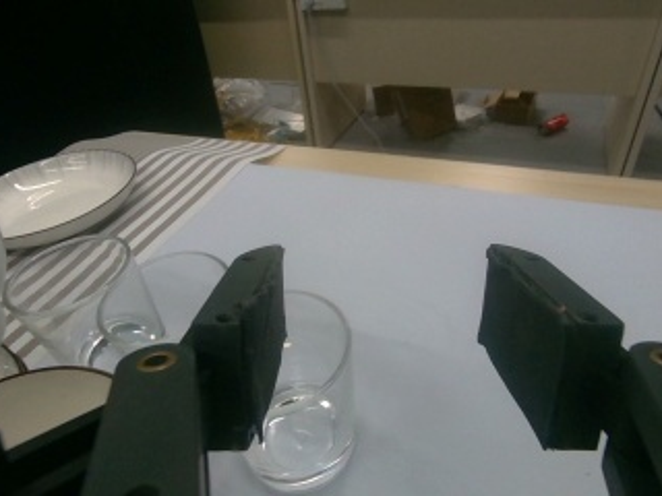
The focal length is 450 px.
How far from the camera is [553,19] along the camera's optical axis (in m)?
1.37

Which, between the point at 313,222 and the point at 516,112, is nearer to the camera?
the point at 313,222

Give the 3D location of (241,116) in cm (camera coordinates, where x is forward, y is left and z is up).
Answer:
(233.2, 46.1, 67.7)

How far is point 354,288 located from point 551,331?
28.5 centimetres

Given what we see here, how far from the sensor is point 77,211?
0.50m

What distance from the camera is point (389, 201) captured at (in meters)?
0.45

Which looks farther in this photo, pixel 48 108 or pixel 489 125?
pixel 489 125

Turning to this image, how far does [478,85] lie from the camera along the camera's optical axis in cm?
159.8

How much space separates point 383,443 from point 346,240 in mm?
195

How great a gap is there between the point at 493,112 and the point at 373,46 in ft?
2.58

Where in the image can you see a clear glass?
(309, 412)

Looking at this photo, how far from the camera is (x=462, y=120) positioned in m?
2.10

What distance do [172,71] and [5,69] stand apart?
0.49 m

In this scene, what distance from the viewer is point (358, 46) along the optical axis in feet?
5.49

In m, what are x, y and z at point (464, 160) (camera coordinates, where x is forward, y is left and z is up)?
(1.879, -0.563, 0.370)

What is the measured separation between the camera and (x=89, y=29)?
3.571 feet

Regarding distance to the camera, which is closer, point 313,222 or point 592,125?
point 313,222

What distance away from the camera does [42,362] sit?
13.11 inches
